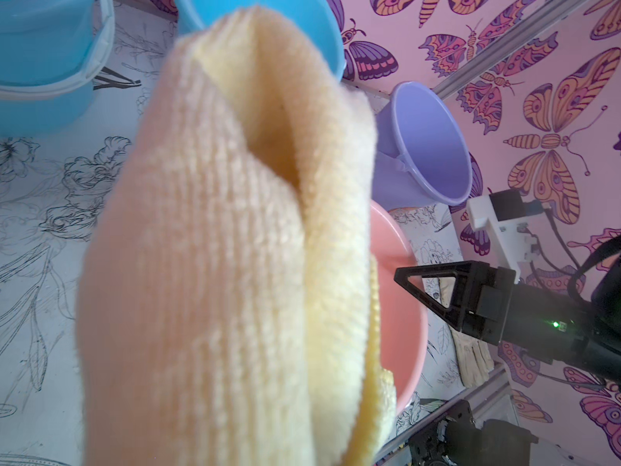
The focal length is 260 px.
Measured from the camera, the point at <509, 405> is 28 inches away.
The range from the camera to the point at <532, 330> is 10 inches.
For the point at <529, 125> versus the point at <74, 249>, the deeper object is the point at <529, 125>.
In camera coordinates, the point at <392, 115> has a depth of 15 inches.
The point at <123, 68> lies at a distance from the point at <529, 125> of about 34 inches.
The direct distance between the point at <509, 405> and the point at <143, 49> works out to 42 inches.
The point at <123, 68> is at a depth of 14 inches.
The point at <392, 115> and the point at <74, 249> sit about 17 inches from each other.
